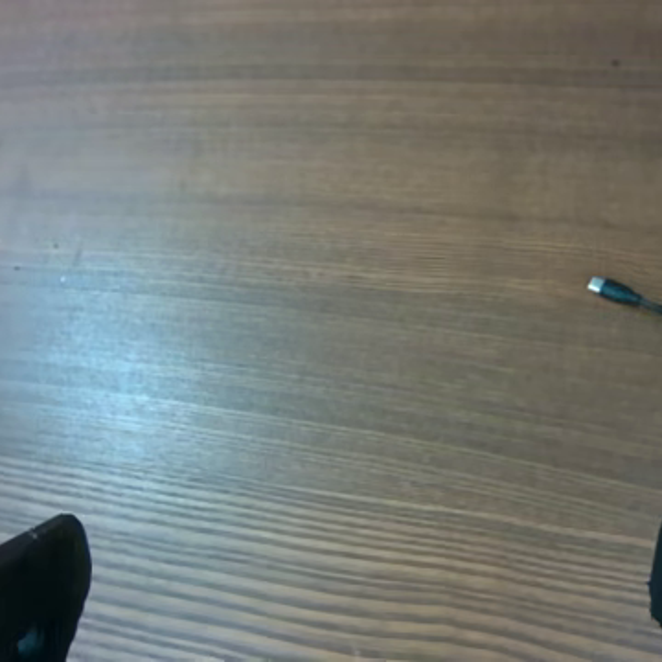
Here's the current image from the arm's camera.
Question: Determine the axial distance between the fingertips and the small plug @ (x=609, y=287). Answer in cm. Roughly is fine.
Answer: About 24 centimetres

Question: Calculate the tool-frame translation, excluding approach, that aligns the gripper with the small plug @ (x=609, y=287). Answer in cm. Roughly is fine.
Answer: Right: 12 centimetres, down: 4 centimetres

